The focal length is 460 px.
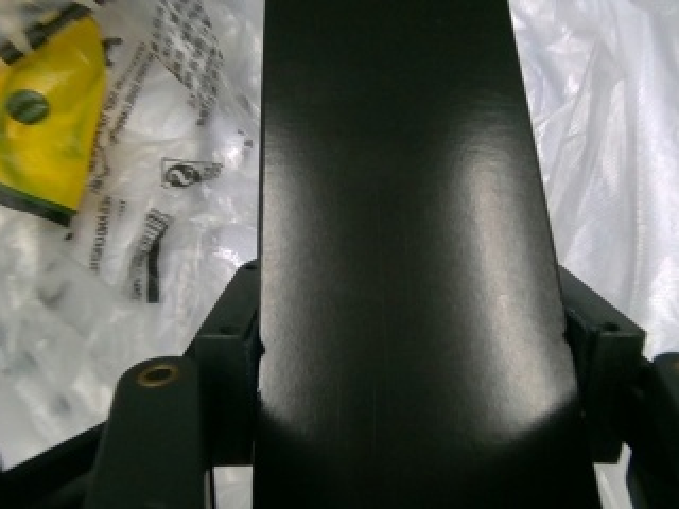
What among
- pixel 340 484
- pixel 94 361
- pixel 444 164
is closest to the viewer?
pixel 340 484

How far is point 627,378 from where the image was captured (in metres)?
0.07

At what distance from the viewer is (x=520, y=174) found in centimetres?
8.5

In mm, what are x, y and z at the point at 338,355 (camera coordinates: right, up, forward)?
(0, -16, 72)

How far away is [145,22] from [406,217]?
14.1 cm

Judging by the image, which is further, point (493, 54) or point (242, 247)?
point (242, 247)

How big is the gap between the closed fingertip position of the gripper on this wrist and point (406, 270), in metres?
0.04

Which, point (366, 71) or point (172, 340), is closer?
point (366, 71)

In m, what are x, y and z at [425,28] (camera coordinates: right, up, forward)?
(0.019, 0.049, 0.099)

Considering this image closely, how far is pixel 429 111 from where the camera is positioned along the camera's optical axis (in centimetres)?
9.0

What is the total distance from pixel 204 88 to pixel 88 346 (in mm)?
97

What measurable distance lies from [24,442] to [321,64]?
152 mm

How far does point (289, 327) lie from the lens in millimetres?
74

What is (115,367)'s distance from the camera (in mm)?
151

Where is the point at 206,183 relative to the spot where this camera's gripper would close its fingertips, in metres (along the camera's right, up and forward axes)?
(-0.061, 0.032, 0.057)

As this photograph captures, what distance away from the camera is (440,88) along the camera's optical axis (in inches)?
3.63

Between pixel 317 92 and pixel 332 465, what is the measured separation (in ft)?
0.22

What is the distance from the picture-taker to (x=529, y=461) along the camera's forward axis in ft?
0.21

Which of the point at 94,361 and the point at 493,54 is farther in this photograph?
the point at 94,361

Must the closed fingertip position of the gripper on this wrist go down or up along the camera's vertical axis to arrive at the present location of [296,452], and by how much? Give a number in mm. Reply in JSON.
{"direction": "down", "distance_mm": 22}

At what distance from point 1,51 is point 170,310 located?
0.339ft

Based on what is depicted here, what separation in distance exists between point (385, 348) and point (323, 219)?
2.5 cm

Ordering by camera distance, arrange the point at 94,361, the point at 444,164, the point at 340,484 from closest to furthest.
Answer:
the point at 340,484 < the point at 444,164 < the point at 94,361

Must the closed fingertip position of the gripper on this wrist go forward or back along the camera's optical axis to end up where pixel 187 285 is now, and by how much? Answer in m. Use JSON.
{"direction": "forward", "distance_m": 0.051}

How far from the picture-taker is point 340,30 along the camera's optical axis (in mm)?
98

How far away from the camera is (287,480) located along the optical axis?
65mm

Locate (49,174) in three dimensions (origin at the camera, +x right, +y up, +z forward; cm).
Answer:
(-9.3, 2.6, 15.0)
